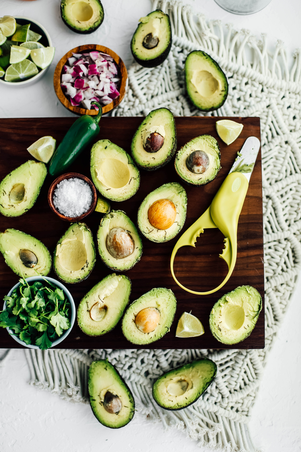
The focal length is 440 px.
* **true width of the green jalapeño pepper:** 3.0 cm
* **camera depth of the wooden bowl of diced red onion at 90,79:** 63.5 cm
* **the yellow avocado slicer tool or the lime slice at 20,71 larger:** the yellow avocado slicer tool
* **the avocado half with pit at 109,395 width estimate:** 5.8 cm
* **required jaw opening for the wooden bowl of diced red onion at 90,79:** 9.9 cm
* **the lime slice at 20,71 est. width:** 2.5 cm
